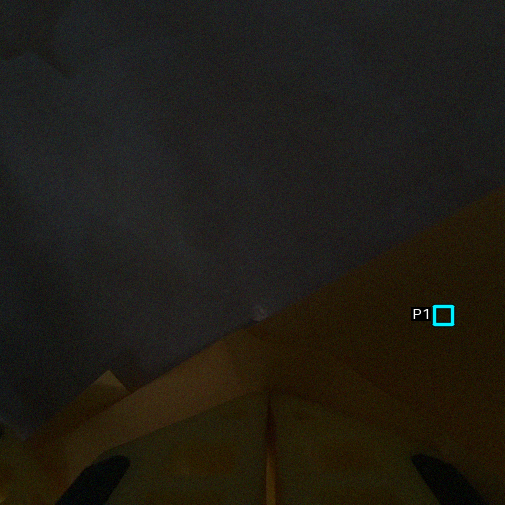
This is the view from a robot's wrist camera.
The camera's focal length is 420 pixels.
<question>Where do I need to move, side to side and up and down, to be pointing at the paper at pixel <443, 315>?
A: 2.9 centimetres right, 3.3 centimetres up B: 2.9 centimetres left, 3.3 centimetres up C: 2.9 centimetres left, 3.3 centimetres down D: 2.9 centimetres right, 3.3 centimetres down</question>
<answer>A</answer>
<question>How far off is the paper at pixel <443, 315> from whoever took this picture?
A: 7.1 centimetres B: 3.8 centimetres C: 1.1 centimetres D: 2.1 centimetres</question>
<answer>A</answer>
